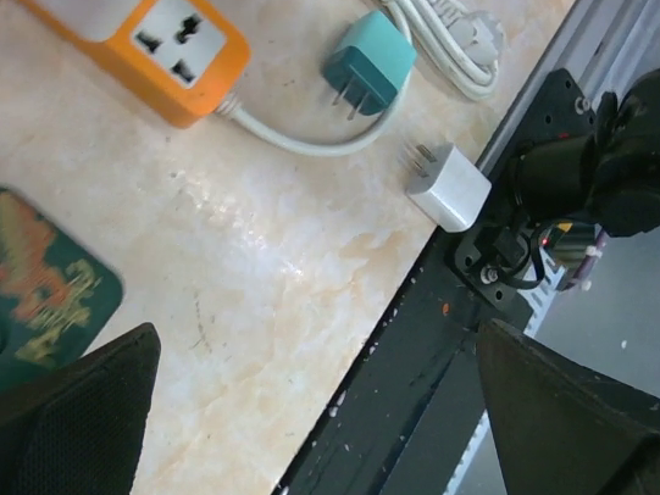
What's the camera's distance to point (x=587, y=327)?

45.8 cm or so.

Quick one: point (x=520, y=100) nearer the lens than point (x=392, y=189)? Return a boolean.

False

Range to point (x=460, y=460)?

It's roughly 37.5 cm from the lens.

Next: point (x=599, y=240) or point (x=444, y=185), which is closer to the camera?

I'd say point (x=444, y=185).

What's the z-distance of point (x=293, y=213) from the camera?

I'd estimate 31.0 cm.

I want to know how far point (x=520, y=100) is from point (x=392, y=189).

It's about 14.9 cm.

